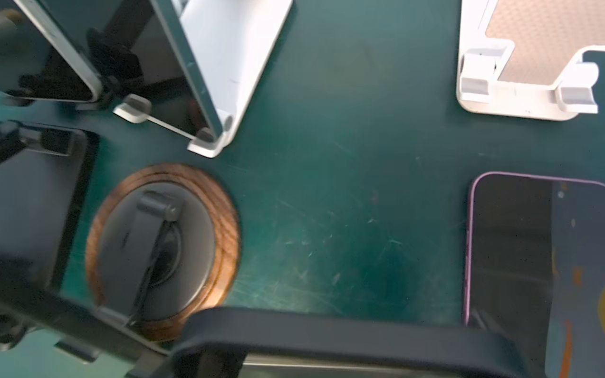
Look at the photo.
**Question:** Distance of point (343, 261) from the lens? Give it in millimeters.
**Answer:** 184 mm

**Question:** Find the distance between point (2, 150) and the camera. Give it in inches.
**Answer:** 7.7 in

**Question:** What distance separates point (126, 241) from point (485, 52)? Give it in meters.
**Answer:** 0.224 m

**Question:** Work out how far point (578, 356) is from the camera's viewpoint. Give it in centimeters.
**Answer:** 15.5 cm

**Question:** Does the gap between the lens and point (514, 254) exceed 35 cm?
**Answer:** no

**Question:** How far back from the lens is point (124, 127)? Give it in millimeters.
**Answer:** 221 mm

